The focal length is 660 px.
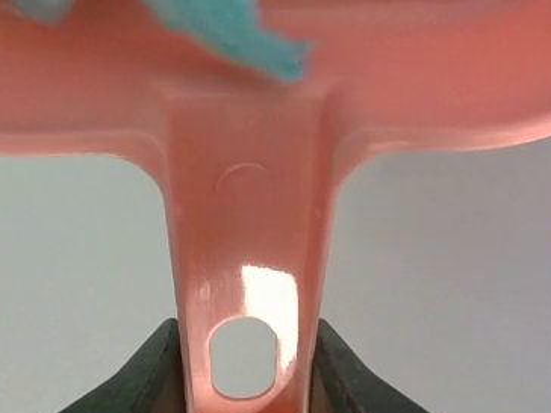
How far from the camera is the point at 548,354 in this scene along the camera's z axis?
0.475 ft

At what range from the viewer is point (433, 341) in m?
0.161

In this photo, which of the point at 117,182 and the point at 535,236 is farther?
the point at 117,182

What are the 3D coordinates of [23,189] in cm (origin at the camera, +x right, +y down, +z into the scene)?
(-10.5, -0.7, 26.8)

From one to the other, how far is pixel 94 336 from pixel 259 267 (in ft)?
0.511

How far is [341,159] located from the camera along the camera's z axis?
0.103 meters

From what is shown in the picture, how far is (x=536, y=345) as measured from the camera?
5.77 inches

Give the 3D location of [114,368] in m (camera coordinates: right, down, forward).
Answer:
(-0.060, 0.060, 0.238)

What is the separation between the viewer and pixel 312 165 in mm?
103

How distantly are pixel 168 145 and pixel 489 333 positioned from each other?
0.095 m

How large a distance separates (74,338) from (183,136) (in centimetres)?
17.8

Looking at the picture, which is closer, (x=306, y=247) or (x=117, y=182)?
(x=306, y=247)

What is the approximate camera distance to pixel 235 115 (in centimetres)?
9.8

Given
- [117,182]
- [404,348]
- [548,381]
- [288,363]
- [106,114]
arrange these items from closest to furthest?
[106,114] → [288,363] → [548,381] → [404,348] → [117,182]

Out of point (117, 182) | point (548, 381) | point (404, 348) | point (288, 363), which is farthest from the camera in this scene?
point (117, 182)

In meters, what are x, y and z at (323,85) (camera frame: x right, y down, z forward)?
(0.007, -0.018, 0.101)

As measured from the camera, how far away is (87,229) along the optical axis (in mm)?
245

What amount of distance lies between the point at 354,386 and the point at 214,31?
0.054 meters

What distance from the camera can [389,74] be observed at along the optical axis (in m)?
0.101

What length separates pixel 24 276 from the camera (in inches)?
10.57

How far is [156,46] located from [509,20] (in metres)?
0.054

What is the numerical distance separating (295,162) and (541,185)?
2.77 inches

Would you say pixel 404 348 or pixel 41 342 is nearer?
pixel 404 348
